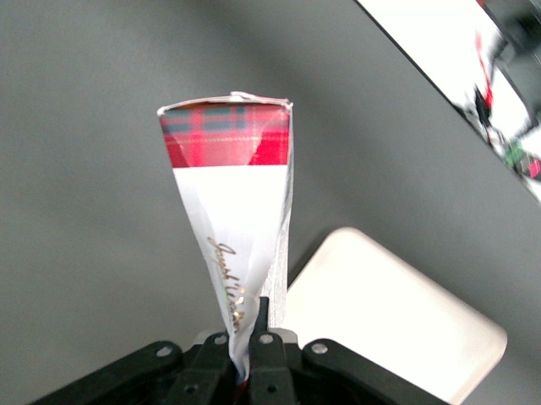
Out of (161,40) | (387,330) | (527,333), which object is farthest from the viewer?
(527,333)

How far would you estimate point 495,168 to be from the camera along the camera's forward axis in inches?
18.36

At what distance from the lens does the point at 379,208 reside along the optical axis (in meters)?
0.46

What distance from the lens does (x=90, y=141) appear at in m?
0.38

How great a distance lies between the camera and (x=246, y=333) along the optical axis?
0.378 feet

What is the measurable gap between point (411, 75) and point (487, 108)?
120mm

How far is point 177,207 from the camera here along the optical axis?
0.42 m

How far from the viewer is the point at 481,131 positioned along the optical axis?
45.0 centimetres

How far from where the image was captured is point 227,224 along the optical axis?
0.10 m

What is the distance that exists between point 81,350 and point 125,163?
0.27m

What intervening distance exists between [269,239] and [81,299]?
0.42 m

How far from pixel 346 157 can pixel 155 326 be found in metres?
0.35

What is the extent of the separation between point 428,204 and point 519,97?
188 millimetres

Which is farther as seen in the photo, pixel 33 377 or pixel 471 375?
pixel 471 375

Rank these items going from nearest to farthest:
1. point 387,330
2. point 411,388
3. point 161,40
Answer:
point 411,388 < point 161,40 < point 387,330

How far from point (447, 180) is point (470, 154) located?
0.05 metres

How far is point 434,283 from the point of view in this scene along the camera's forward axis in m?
0.50

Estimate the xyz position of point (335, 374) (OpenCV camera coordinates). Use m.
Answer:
(0.018, 0.049, 0.096)

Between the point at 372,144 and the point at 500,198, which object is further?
the point at 500,198

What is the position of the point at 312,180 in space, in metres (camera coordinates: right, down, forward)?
(0.052, -0.034, 0.435)

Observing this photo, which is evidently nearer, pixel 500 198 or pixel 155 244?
pixel 155 244

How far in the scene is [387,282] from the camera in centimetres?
48.2

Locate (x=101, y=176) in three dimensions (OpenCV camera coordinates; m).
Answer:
(-0.207, -0.037, 0.395)
